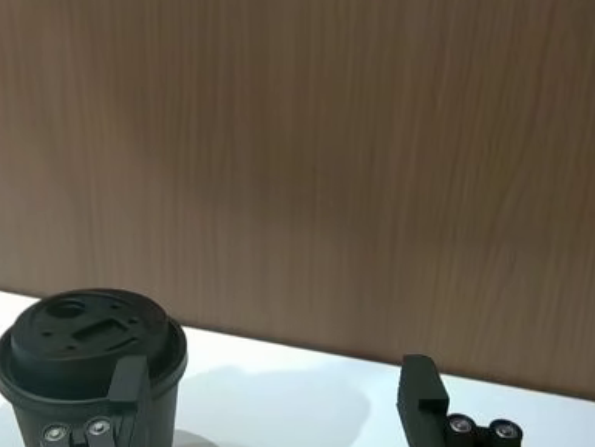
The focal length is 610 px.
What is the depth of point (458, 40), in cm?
35.5
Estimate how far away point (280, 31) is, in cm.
38.7
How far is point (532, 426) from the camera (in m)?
0.382
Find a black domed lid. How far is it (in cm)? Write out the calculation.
Position in the image: (64, 347)
Endpoints: (4, 363), (172, 323)
Size in the image = √((172 - 4)² + (363 - 323)²) = 173 px
Real size ≈ 7.8 cm
Distance = focal length × real size / size in the image = 610 × 7.8 / 173 = 27.5 cm
